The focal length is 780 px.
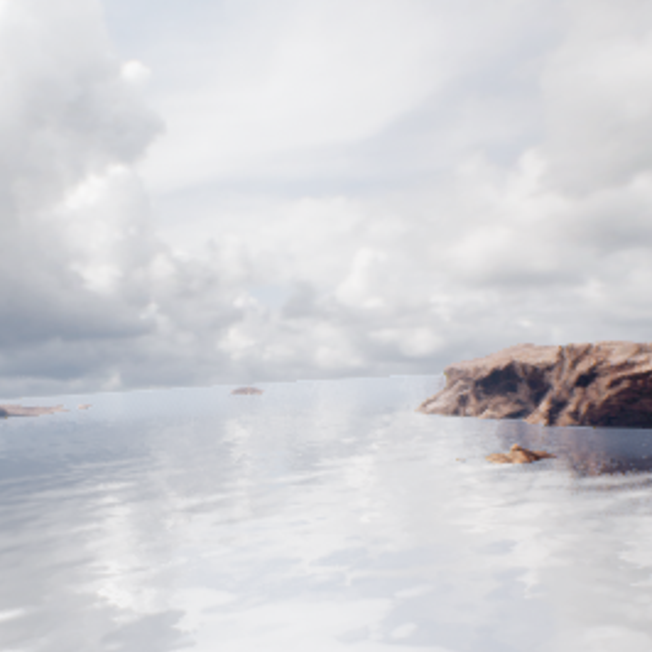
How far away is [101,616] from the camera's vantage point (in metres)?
48.8

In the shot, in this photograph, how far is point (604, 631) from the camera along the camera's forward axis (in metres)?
44.6

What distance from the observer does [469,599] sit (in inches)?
2004

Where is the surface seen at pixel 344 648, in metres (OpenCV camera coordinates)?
(1.00, 18.37, 42.43)

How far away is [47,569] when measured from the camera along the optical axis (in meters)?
61.0

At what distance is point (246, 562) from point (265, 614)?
1350 centimetres

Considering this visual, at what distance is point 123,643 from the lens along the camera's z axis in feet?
143

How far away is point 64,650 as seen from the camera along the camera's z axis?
42.6 metres

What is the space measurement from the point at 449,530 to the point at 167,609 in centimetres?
3001

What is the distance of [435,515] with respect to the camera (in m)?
77.4

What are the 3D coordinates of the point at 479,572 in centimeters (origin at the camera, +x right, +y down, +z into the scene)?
(1104, 1840, 5718)

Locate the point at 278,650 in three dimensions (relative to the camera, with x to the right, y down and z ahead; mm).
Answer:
(-2735, 18577, 42184)

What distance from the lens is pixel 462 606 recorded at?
49.4m

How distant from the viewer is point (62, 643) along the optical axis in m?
43.8

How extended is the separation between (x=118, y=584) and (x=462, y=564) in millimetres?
26295

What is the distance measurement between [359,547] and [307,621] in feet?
61.5
